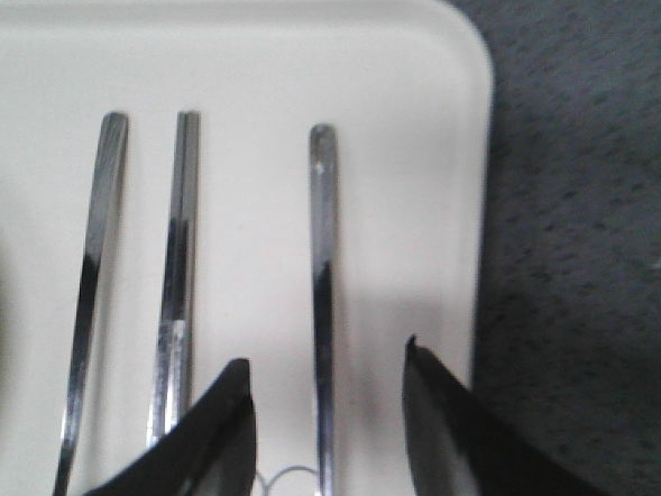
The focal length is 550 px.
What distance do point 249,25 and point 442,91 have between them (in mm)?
75

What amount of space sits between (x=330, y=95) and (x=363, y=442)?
12.1 cm

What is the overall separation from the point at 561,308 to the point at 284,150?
0.108m

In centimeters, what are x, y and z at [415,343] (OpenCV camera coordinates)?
(2.8, 3.1, 18.0)

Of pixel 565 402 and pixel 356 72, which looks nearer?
pixel 565 402

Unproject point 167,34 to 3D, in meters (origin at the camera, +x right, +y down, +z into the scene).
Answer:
(-0.061, -0.081, 0.208)

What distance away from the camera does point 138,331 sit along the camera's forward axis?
197 mm

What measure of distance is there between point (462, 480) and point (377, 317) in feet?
0.383

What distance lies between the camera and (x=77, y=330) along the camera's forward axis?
0.198 metres

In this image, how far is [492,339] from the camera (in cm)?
18.4

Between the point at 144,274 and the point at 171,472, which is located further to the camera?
the point at 144,274

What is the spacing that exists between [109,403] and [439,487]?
0.487ft

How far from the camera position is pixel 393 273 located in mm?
189

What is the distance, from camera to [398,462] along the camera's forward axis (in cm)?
18.1

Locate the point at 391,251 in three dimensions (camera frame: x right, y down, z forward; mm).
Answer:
(21, 1, 190)

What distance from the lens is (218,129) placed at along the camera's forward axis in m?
0.203

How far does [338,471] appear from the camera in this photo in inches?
7.19

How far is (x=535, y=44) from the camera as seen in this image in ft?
0.641

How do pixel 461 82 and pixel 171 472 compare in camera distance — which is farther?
pixel 461 82

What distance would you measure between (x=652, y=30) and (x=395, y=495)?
177 mm

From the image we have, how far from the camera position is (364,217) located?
0.193m

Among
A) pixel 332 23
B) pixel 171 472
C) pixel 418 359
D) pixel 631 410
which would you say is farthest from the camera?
pixel 332 23

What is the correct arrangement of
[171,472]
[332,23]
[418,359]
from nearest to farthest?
[171,472], [418,359], [332,23]
